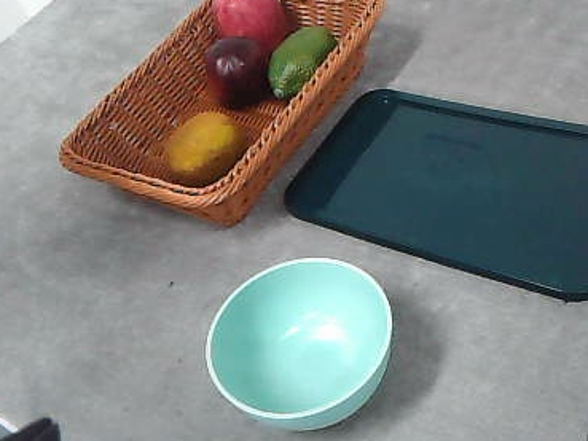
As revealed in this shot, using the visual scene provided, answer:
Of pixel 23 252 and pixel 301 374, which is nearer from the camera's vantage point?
pixel 301 374

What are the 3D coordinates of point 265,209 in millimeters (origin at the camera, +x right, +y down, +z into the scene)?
(-24, -9, 613)

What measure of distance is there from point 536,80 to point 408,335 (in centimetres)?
28.4

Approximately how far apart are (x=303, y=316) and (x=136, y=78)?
12.34 inches

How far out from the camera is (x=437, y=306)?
50.0 centimetres

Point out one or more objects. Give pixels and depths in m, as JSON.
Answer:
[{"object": "red-and-purple fruit", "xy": [239, 45], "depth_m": 0.669}, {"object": "dark tray", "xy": [478, 190], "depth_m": 0.561}, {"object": "green fruit", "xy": [300, 59], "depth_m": 0.651}, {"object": "wicker basket", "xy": [128, 150], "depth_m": 0.684}, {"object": "yellow mango", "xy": [203, 144], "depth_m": 0.610}]

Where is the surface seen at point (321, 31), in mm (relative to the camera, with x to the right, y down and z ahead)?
(25, -172, 667)

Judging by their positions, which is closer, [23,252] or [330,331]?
[330,331]

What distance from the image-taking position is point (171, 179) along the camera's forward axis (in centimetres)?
65.7

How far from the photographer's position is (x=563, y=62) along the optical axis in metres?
0.642

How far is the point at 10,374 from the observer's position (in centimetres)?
55.8

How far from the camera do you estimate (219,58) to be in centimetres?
66.9

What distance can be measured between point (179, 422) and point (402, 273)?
192mm

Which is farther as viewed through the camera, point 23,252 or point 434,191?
point 23,252

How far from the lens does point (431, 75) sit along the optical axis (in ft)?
2.226

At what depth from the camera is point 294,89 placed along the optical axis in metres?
0.654

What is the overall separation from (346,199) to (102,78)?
0.371 m

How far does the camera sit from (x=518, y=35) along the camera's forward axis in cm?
68.6
